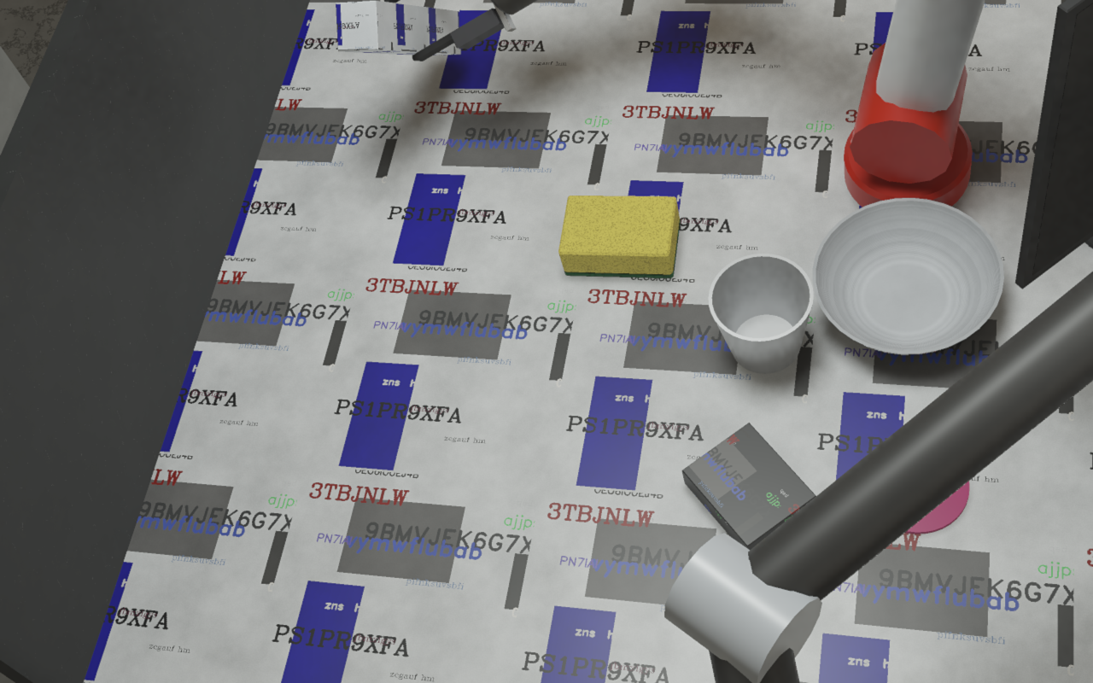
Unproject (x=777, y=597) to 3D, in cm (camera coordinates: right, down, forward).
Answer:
(14.3, 15.9, 93.3)

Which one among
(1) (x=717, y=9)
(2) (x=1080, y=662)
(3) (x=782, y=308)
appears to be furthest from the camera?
(1) (x=717, y=9)

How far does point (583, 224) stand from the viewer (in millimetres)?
1402

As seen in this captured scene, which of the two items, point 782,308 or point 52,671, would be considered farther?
point 782,308

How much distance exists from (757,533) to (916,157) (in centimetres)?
36.2

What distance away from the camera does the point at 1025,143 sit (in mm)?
1408

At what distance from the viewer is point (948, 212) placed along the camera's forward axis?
133.7 centimetres

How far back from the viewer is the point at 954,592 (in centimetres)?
119.8

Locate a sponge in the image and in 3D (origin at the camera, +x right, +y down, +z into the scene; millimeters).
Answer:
(620,236), at (68, -97, 1387)

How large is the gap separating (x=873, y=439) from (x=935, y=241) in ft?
0.660

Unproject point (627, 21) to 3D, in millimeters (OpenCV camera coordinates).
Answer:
(85, -335, 1577)

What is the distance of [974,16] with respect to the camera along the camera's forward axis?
1.191 metres

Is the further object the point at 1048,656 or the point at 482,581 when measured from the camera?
the point at 482,581

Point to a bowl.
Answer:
(908, 276)

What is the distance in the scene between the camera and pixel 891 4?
1.524m

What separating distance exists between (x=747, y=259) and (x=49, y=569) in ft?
2.102

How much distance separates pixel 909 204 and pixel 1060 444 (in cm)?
25.3

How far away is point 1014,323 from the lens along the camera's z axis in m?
1.312

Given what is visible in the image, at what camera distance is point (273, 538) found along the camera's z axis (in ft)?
4.376
